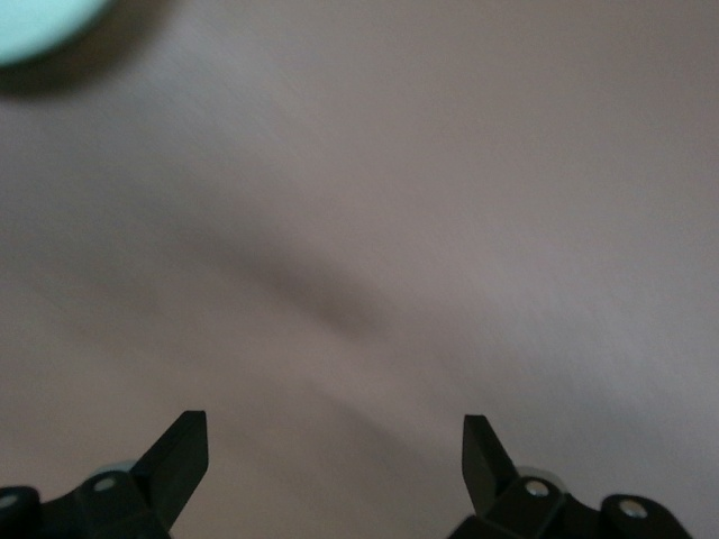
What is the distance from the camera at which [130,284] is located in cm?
23.9

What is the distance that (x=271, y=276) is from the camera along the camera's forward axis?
0.24 meters

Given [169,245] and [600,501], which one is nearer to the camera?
[169,245]

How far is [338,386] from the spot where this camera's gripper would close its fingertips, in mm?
84

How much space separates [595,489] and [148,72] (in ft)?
1.13

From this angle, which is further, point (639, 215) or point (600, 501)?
point (600, 501)

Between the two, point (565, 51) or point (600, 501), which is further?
point (600, 501)

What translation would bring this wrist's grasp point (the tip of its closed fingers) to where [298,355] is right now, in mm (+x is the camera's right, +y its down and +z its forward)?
(-26, -17, 81)

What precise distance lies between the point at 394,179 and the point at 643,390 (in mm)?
188

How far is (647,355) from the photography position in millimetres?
247

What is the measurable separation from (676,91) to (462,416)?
0.688 ft

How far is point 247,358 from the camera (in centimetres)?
24.5

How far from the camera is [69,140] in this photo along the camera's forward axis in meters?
0.23

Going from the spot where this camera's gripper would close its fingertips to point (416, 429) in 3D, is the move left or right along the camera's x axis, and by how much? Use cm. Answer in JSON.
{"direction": "right", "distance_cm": 4.1}

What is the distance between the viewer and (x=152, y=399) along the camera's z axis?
0.25m

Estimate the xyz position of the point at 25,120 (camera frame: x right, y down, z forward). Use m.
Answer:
(-0.177, -0.081, 0.227)

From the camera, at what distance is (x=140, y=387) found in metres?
0.25

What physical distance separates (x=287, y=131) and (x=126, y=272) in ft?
0.38

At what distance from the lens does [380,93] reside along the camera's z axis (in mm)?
227

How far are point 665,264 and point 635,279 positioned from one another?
0.02m

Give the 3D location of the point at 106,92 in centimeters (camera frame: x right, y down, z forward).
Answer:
(-13.4, -9.5, 22.5)

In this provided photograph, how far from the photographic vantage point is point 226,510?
258mm

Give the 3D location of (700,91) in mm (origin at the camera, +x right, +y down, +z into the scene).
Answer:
(177, -96, 227)

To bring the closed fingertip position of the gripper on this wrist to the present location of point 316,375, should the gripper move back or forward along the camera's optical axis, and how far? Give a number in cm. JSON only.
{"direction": "forward", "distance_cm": 8.3}

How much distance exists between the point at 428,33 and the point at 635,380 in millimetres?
224
